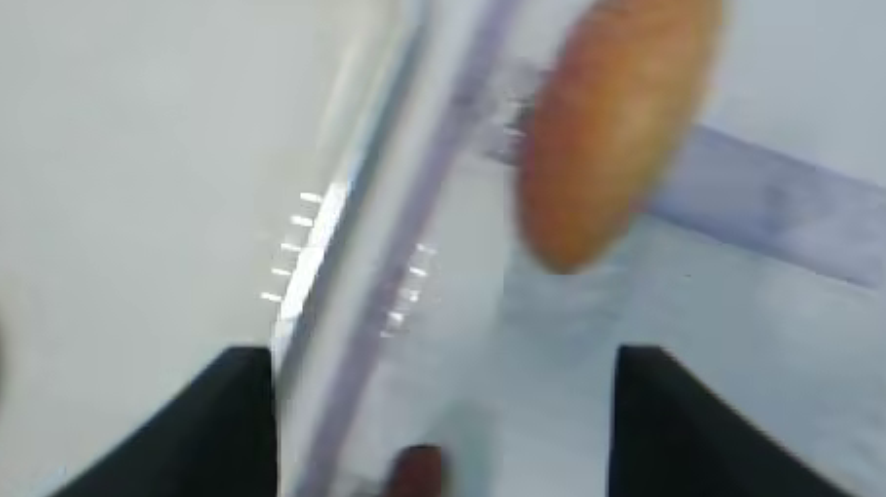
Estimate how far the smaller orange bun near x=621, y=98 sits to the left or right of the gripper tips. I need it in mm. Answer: Right: 43 millimetres.
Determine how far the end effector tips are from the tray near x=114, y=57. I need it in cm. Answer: Approximately 23.3 centimetres.
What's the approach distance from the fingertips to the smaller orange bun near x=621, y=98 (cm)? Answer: Approximately 11.8 centimetres.
